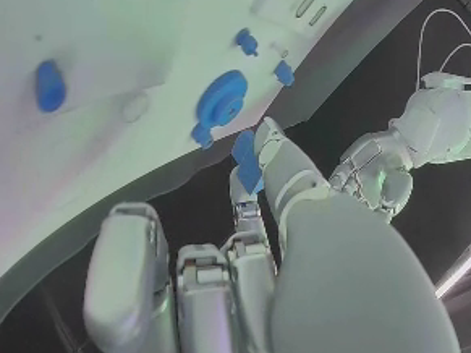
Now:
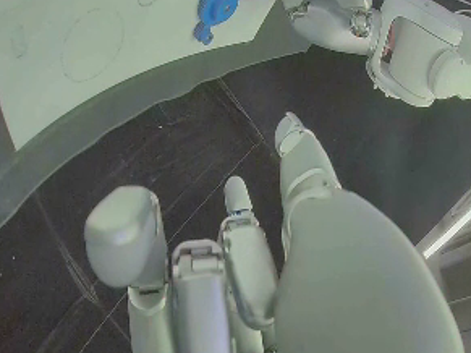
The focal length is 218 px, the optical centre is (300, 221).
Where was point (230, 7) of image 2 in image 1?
[235, 107]
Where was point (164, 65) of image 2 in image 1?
[159, 167]
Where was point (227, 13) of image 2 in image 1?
[231, 115]
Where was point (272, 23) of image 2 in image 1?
[278, 104]
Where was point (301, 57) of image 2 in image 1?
[303, 122]
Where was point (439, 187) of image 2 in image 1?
[437, 249]
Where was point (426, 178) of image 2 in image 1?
[424, 242]
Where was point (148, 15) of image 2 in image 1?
[136, 130]
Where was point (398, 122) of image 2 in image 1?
hidden
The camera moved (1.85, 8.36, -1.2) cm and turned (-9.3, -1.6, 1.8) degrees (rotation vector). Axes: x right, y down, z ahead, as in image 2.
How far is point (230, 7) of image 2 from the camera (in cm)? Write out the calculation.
Match in image 1: (235, 107)
Lens distortion: too large to triangulate
Estimated depth ≈ 21.2 cm
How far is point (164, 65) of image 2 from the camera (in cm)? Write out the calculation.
Match in image 1: (159, 167)
Lens distortion: too large to triangulate
Estimated depth ≈ 22.5 cm
